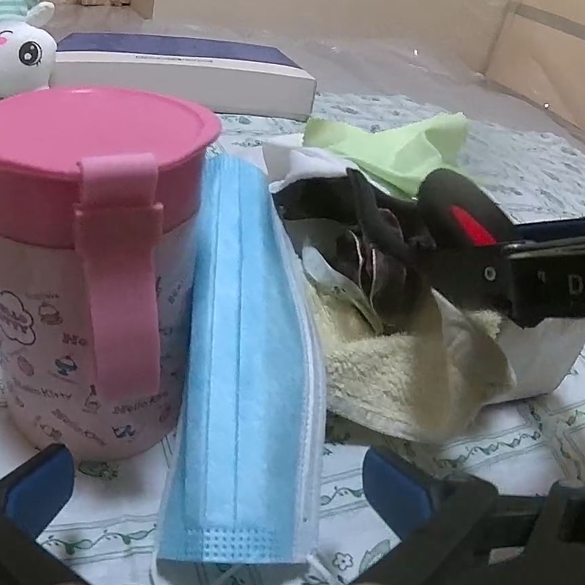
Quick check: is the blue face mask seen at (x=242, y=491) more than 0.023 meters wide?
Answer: Yes
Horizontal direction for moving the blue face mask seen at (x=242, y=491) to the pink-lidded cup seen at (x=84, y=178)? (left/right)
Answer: Left
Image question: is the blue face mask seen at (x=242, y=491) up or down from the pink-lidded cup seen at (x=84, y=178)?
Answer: Down
